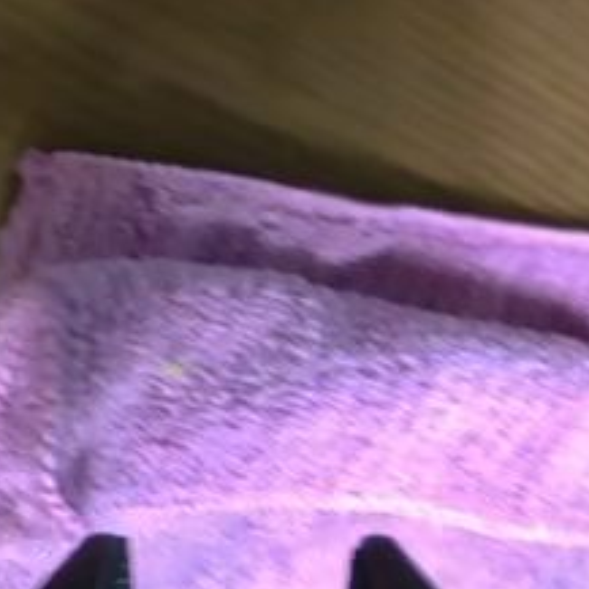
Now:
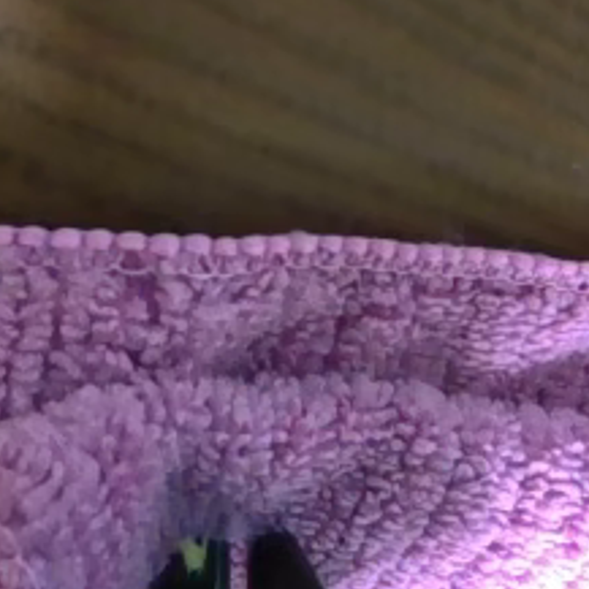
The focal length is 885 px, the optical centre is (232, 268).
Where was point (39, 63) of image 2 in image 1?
[85, 62]
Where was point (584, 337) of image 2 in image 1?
[375, 248]
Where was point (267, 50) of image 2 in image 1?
[196, 64]
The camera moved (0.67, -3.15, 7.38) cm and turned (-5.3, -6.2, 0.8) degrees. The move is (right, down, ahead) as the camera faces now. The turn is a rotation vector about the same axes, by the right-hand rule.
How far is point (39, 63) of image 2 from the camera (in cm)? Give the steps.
In image 1: (85, 62)
Lens distortion: small
With the camera's turn undone = (85, 62) rotated by (5.3, 6.2, -0.8) degrees = (176, -22)
Disparity in x = 176 - 39 = 137 px
Pixels from centre = 176 - 232 = -56 px
Depth = (focal length * move right - pixels from centre * move ahead) / disparity = (885 * 0.67 - (-56) * 7.38) / 137 = (592.95 - (-413.28)) / 137 = 1006.23 / 137 = 7.3 cm
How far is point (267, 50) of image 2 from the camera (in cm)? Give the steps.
In image 1: (196, 64)
Lens distortion: small
With the camera's turn undone = (196, 64) rotated by (5.3, 6.2, -0.8) degrees = (289, -25)
Disparity in y = -25 - 50 = -75 px
Pixels from centre = -25 - 268 = -293 px
Depth = (focal length * move down - pixels from centre * move ahead) / disparity = (885 * (-3.15) - (-293) * 7.38) / (-75) = (-2787.75 - (-2162.34)) / (-75) = -625.41 / (-75) = 8.3 cm
